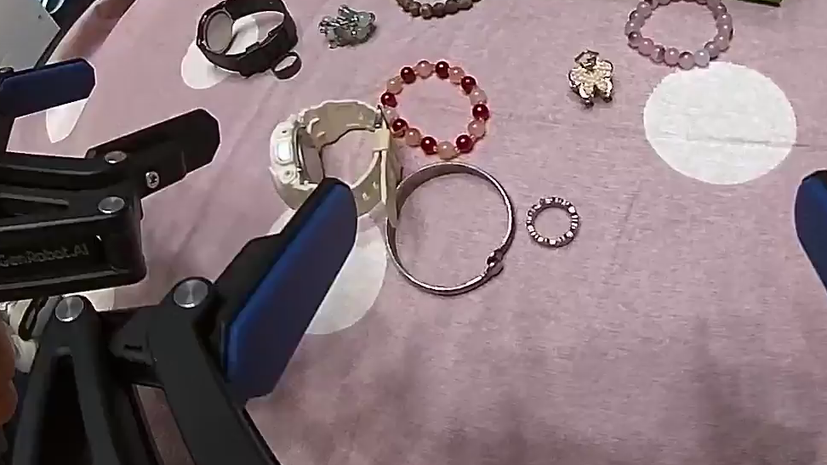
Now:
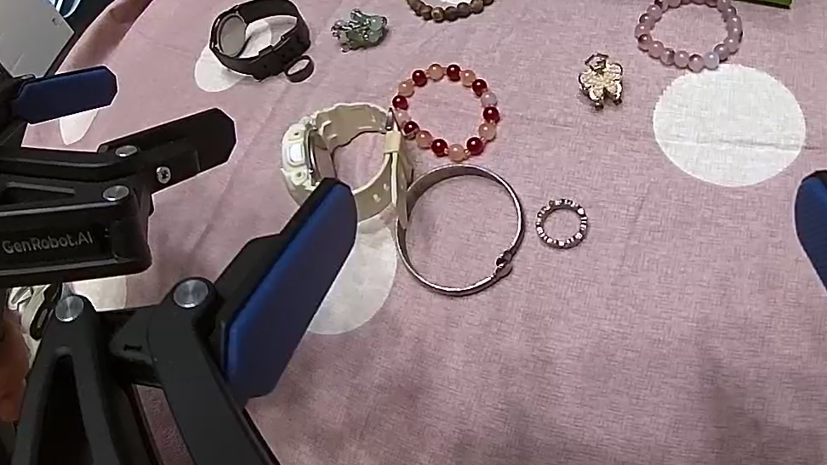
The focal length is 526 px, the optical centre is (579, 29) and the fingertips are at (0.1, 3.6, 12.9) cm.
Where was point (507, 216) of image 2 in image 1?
[496, 214]
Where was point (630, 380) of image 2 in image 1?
[622, 379]
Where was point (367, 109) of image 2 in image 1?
[354, 106]
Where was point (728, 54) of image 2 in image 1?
[718, 52]
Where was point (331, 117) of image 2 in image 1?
[319, 115]
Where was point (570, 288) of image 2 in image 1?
[560, 287]
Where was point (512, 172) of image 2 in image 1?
[501, 169]
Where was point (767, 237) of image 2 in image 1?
[757, 235]
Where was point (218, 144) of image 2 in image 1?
[203, 145]
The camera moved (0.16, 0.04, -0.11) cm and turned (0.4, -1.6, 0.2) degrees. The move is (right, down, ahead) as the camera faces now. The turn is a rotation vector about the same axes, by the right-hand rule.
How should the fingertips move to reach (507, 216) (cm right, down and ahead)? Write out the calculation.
In image 1: (496, 214)
Lens distortion: small
Without the rotation = (496, 214) rotated by (-0.4, 1.6, -0.2) degrees = (511, 218)
Disparity in x = 511 - 507 = 4 px, too small to triangulate
Depth ≈ 21.9 cm
Right of the camera ≈ -3.2 cm
Down from the camera ≈ 8.2 cm
From the fingertips = (right, down, depth) - fingertips = (-3.2, 8.2, 21.9) - (0.1, 3.6, 12.9) = (-3.3, 4.6, 9.0) cm
Is that point where the fingertips would close? no
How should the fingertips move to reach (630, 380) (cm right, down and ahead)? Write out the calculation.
In image 1: (622, 379)
Lens distortion: too large to triangulate
Depth ≈ 16.4 cm
Right of the camera ≈ 1.9 cm
Down from the camera ≈ 13.2 cm
From the fingertips = (right, down, depth) - fingertips = (1.9, 13.2, 16.4) - (0.1, 3.6, 12.9) = (1.8, 9.6, 3.5) cm
Is that point where the fingertips would close? no
